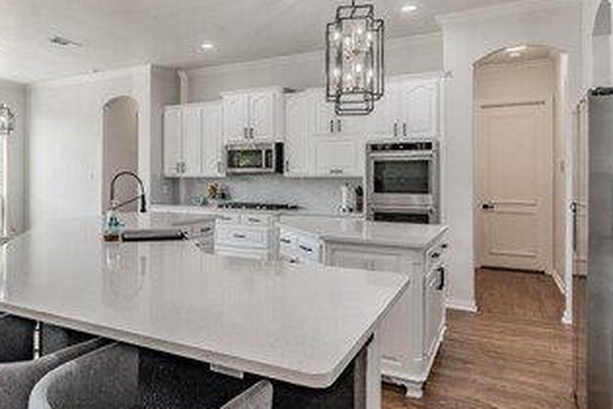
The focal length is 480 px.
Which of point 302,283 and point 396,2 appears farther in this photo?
point 396,2

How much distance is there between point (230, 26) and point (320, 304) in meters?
4.15

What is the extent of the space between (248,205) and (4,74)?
430cm

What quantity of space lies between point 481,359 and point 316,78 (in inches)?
148

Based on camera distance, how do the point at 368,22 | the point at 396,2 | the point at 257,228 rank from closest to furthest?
1. the point at 368,22
2. the point at 396,2
3. the point at 257,228

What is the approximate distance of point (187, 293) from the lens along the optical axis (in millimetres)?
1513

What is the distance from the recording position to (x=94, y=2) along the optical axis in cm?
400

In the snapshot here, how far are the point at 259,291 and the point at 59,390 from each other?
69cm

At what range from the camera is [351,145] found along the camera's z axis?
17.7ft

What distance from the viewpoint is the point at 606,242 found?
97.5 inches

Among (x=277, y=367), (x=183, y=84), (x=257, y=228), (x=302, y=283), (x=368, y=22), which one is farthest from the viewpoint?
(x=183, y=84)

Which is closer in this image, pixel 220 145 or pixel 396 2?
pixel 396 2

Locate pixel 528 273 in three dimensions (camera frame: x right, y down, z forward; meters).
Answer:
(2.86, 0.91, 7.03)

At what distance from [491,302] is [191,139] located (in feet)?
13.3

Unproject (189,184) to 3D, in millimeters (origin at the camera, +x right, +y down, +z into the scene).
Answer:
(-1791, -310, 6862)

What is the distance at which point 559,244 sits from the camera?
6.43 m

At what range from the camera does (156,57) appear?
19.5 feet

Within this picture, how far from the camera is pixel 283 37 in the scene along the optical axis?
17.5 ft

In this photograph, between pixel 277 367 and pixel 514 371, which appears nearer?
pixel 277 367

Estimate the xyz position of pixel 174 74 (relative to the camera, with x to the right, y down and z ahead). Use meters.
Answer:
(-1.99, -1.89, 6.69)

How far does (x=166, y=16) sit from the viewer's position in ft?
14.6

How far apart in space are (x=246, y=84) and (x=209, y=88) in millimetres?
612

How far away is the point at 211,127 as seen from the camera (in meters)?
6.17
